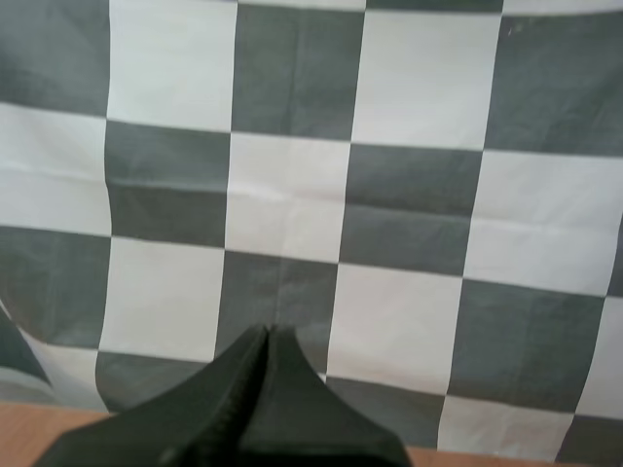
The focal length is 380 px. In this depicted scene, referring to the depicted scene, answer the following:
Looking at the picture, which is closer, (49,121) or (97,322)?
(49,121)

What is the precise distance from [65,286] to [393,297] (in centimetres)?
43.5

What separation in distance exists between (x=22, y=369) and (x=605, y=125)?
0.799 m

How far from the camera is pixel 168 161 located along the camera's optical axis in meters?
0.480

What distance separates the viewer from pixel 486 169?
1.447ft

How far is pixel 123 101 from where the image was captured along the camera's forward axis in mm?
465

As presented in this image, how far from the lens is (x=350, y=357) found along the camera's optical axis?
19.35 inches

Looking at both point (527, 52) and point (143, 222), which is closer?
point (527, 52)

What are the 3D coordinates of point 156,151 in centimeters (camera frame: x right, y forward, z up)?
(-20.0, 47.7, 10.9)

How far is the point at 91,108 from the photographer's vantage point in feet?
1.526

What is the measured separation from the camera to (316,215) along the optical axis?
48.5cm

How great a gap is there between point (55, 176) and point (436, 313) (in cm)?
51.6

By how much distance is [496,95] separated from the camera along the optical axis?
43.0 centimetres

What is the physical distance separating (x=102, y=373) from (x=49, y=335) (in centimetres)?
8.9

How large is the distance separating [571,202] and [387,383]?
0.311 metres

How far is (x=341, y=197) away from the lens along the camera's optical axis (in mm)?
477

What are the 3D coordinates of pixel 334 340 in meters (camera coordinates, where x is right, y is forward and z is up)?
(0.027, 0.493, -0.134)

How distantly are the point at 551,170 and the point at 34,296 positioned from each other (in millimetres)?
670

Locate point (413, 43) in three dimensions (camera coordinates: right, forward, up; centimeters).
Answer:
(11.6, 43.9, 22.8)

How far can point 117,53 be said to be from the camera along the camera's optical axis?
457 mm

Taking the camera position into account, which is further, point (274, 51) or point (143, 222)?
point (143, 222)
